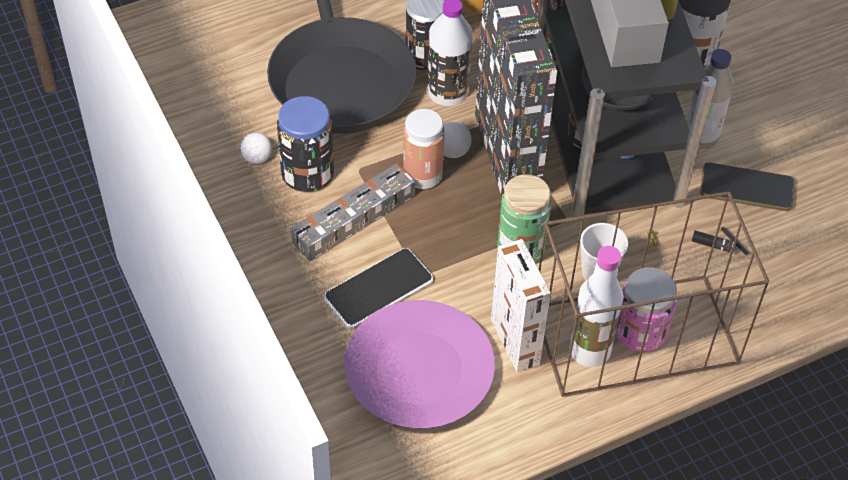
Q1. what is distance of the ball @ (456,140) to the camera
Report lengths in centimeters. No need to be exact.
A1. 231

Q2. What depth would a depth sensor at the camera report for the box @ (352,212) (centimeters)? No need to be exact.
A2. 224

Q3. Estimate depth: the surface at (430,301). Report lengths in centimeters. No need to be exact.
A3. 217

